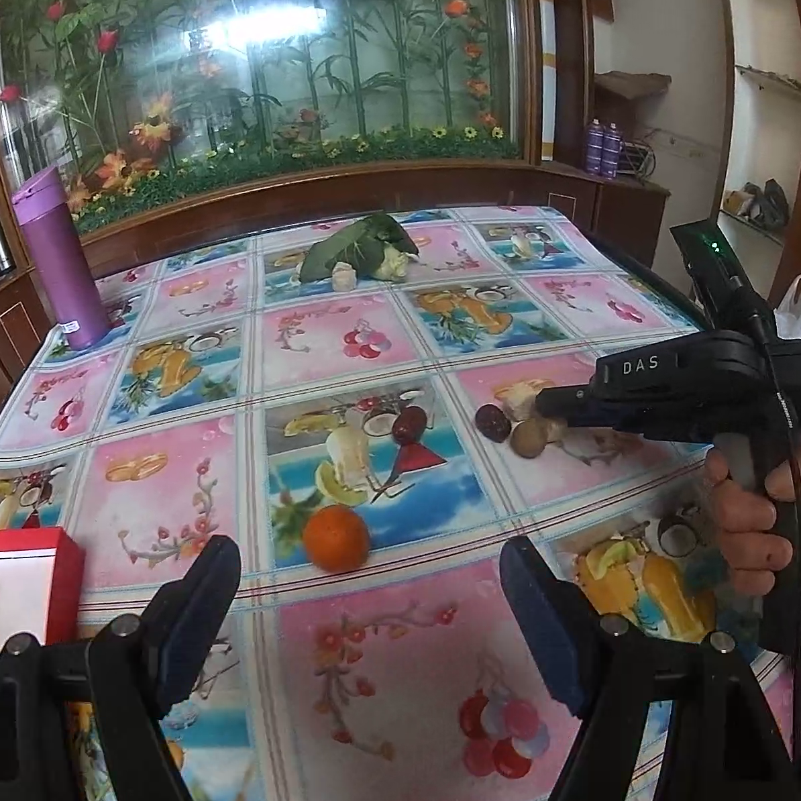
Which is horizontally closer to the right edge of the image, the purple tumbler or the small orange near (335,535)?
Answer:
the small orange
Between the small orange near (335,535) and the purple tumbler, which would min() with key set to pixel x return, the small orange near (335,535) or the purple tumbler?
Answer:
the purple tumbler
